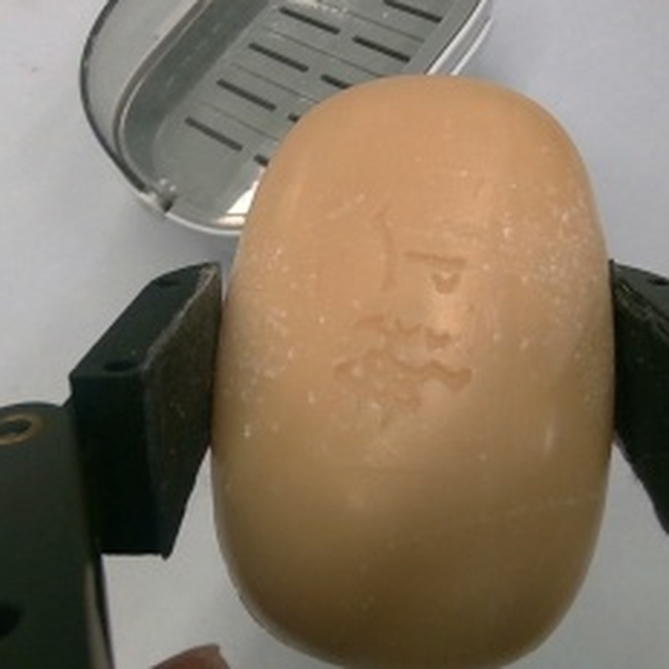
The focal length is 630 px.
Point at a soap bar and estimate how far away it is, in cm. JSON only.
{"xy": [413, 382], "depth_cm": 7.8}
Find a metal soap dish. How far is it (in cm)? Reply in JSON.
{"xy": [220, 53], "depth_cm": 20.1}
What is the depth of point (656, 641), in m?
0.185
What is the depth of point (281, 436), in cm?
8.1
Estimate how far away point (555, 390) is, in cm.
8.2
